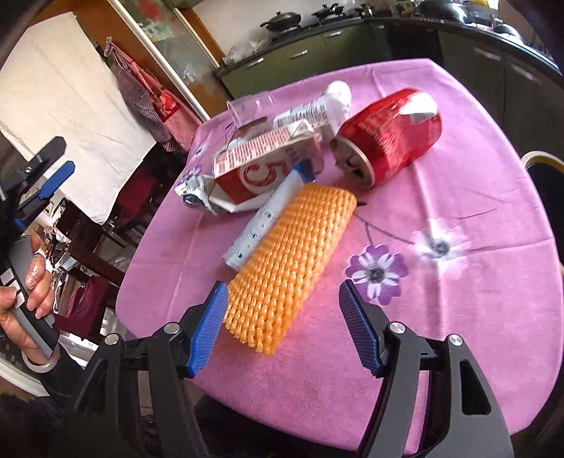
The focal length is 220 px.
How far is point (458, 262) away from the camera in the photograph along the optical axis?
0.126m

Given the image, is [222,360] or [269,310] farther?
[222,360]

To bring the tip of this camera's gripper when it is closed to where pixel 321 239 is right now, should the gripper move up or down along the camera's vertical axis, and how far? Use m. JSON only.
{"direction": "up", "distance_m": 0.032}

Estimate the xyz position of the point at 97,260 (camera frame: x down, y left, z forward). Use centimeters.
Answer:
(15.0, 100.3, 86.8)

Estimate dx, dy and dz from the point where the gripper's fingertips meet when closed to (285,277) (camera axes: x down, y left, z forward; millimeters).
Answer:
(-4, -2, 29)

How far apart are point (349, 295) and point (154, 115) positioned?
1.426 meters

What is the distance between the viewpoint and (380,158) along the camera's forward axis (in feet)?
0.548

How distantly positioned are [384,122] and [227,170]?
171mm

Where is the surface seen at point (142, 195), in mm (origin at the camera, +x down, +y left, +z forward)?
(-294, 1094, 1459)

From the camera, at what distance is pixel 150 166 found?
156.6 cm

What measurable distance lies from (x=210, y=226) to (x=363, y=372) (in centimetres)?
25.1

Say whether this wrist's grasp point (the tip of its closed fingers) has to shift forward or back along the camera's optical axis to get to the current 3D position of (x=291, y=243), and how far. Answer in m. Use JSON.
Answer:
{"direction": "forward", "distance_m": 0.044}

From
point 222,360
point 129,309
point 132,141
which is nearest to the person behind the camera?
point 222,360

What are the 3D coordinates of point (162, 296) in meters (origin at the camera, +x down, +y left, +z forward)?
(0.087, 0.161, 0.258)

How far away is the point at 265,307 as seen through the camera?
150 millimetres

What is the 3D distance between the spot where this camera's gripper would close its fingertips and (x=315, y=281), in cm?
3.7

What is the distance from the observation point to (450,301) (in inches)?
4.57

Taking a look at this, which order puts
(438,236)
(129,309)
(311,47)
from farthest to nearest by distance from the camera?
(311,47) → (129,309) → (438,236)

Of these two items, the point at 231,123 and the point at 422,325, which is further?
the point at 231,123

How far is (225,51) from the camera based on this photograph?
1523mm

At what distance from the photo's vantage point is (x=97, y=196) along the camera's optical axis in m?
0.736

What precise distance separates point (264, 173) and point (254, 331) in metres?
0.169

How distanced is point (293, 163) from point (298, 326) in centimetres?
16.9

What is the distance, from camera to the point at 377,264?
0.527 ft

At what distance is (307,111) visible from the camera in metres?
0.237

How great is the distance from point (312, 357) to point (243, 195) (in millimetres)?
196

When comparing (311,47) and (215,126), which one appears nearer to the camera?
(215,126)
